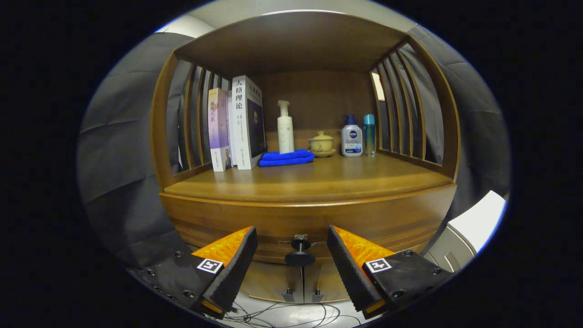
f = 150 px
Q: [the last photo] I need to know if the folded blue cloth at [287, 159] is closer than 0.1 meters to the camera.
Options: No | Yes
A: No
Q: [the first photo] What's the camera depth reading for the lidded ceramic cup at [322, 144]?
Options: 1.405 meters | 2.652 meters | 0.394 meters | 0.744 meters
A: 0.394 meters
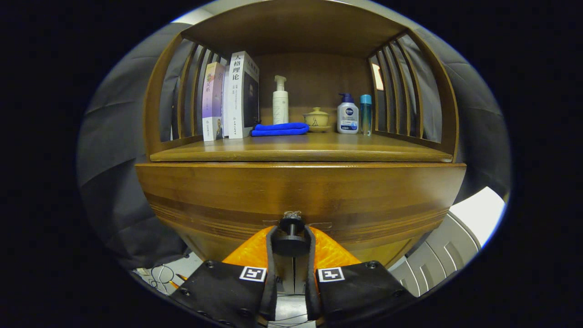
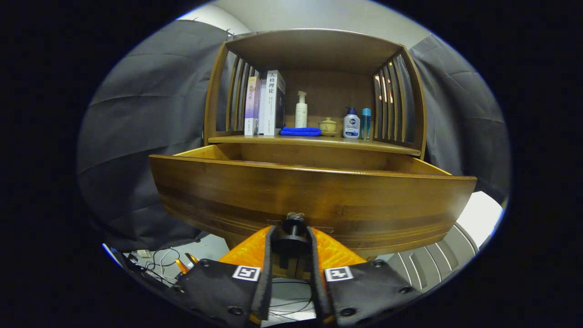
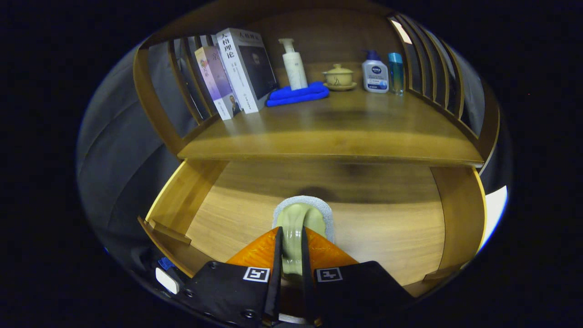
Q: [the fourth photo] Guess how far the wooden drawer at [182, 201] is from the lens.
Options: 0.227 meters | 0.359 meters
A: 0.227 meters
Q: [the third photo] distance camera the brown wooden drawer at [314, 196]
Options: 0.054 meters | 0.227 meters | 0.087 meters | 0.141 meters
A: 0.141 meters
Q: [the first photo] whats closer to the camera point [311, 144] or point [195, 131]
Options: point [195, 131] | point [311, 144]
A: point [195, 131]
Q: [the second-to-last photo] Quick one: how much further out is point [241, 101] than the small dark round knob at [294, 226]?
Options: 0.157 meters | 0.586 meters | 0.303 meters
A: 0.303 meters
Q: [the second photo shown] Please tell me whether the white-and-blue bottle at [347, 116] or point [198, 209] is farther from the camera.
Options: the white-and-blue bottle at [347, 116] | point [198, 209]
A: the white-and-blue bottle at [347, 116]
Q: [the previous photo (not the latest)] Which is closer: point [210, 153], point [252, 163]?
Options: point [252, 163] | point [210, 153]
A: point [252, 163]
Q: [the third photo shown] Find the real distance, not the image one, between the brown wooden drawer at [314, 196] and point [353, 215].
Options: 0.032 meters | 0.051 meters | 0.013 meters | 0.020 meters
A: 0.051 meters
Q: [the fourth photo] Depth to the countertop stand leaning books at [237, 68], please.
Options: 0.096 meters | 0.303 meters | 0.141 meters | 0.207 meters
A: 0.207 meters
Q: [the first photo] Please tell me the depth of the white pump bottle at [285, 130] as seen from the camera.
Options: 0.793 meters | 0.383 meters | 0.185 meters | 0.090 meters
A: 0.383 meters
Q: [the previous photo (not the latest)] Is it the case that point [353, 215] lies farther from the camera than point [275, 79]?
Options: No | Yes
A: No
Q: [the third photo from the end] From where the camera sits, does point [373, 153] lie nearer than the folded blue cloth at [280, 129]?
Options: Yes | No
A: Yes
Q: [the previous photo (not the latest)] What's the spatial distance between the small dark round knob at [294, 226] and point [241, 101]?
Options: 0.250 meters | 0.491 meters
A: 0.491 meters
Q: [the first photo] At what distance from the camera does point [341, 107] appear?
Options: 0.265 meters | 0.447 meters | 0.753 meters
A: 0.447 meters
